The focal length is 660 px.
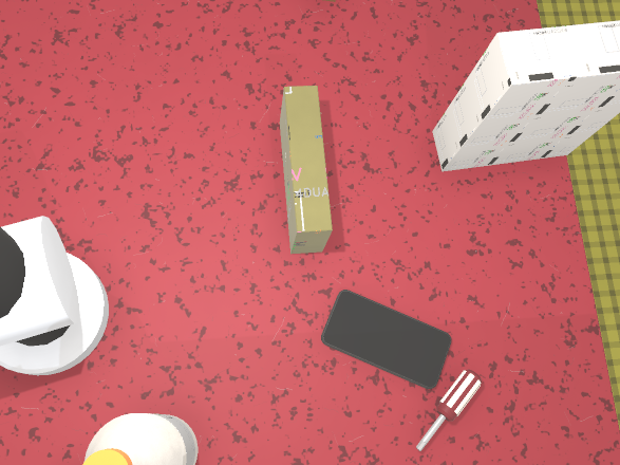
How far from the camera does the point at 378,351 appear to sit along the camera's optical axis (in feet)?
2.45

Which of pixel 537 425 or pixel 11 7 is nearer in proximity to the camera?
pixel 537 425

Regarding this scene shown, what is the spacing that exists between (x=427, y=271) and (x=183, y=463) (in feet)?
1.23

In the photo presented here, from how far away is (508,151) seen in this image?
2.593ft

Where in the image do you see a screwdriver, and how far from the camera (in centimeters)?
(453, 402), 72.3 centimeters

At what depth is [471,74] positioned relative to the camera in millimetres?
691

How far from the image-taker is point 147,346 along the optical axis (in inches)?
28.79

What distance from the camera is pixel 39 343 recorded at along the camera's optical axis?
678mm

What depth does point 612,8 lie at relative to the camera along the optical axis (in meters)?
1.84

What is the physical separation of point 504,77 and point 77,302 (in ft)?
1.49

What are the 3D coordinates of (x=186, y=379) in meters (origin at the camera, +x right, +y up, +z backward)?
(-0.135, -0.161, -0.726)

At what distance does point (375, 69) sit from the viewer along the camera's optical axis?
0.85 meters

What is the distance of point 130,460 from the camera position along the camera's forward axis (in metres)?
0.43

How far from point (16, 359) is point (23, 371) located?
0.046ft

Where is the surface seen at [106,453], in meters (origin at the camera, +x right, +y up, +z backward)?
(-0.128, -0.139, -0.418)

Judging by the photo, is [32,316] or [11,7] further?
[11,7]

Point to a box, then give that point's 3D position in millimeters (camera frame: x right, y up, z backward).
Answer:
[304, 170], at (-6, 66, -703)

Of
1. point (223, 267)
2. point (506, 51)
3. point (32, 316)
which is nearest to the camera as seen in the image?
point (32, 316)

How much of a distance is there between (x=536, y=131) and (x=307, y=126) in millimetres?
257
